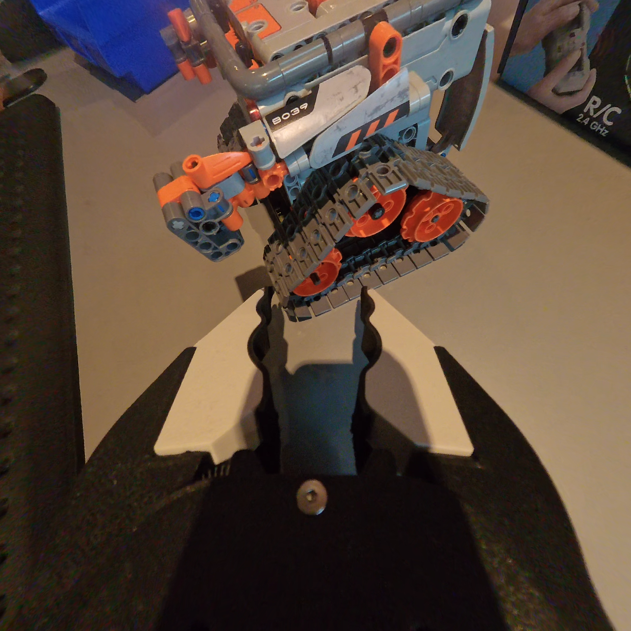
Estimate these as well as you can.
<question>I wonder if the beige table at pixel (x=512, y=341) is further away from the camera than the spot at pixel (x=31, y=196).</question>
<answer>No</answer>
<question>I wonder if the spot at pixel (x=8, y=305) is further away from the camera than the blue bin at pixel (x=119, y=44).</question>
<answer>No</answer>
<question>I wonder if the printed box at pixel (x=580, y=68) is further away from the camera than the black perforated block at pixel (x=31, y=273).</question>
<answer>No</answer>
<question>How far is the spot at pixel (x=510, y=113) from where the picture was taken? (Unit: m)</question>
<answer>0.208 m</answer>
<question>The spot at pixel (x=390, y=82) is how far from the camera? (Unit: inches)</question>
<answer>3.4 in</answer>
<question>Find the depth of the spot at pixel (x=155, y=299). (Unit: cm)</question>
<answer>20.5 cm</answer>
